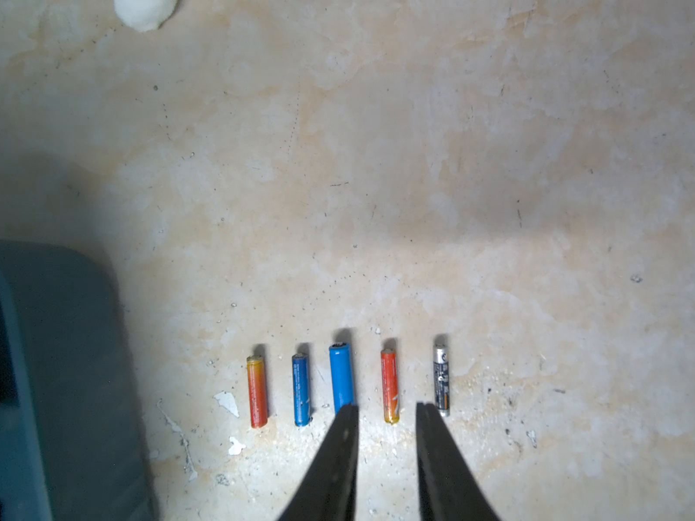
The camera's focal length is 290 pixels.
<question>Which sits closer to the camera, the point at (194,112) or the point at (30,463), in this frame? Reply in plain English.</question>
<answer>The point at (30,463), by the look of it.</answer>
<question>Estimate the camera's range to the point at (26,311). Reply in plain English.</question>
<answer>The point at (26,311) sits about 15.2 cm away.</answer>
<question>If you stretched a string from the point at (30,463) straight to the point at (381,154), how long would it be? Reply in plain English.</question>
<answer>23.1 cm or so.</answer>
<question>Can you tell how far the point at (670,175) is from the camera? Reply in plain English.</question>
<answer>Roughly 17.6 cm.</answer>
<question>Tell me the distance from the viewpoint to the point at (441,37). Reply in plain English.</question>
<answer>I'd say 19.4 cm.</answer>
<question>Camera distance of the point at (292,341)? Reply in plain English.</question>
<answer>Roughly 20.6 cm.</answer>
